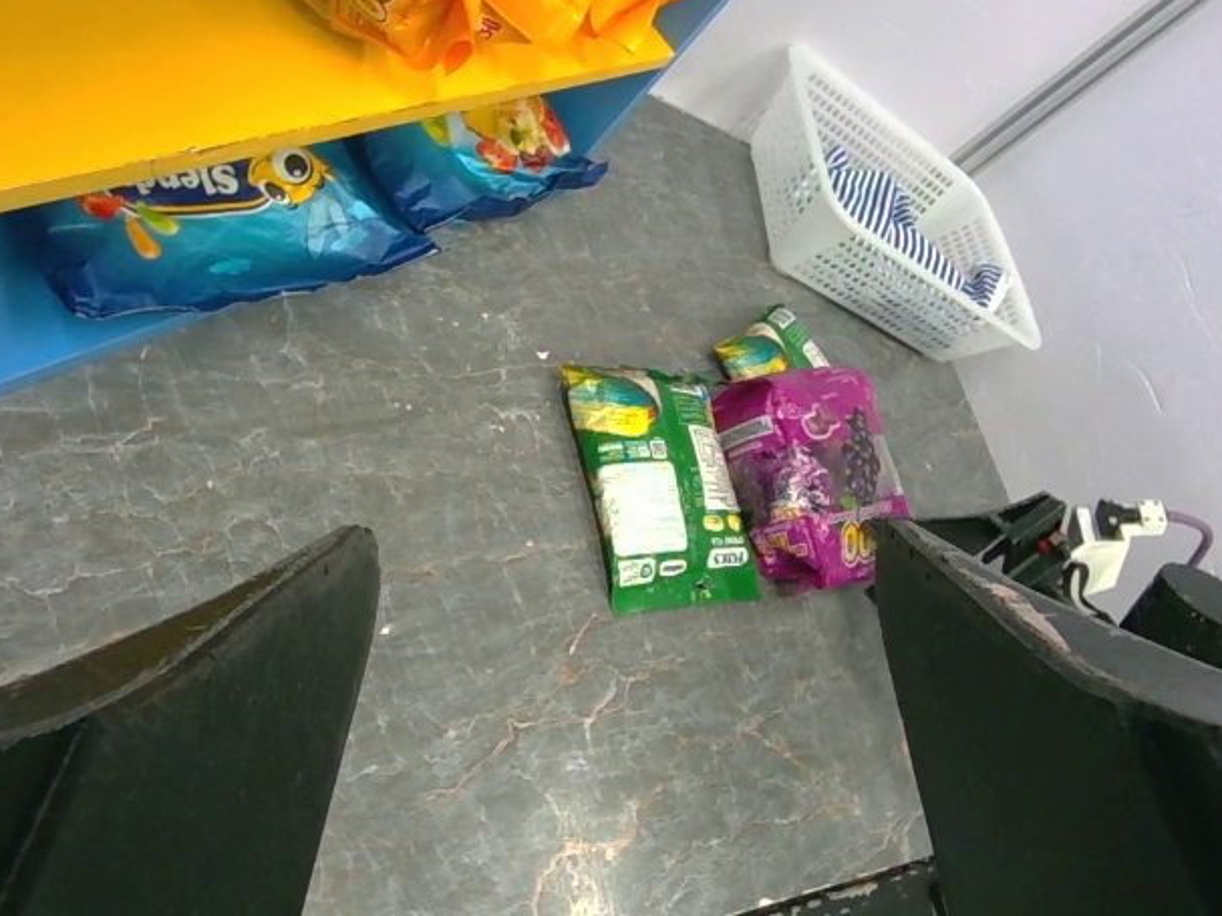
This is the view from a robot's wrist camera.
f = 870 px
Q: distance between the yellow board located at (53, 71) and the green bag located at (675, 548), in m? About 0.393 meters.
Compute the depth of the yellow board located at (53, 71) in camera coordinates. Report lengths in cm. I'd say 28.5 centimeters.
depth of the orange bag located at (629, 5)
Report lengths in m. About 0.509 meters.
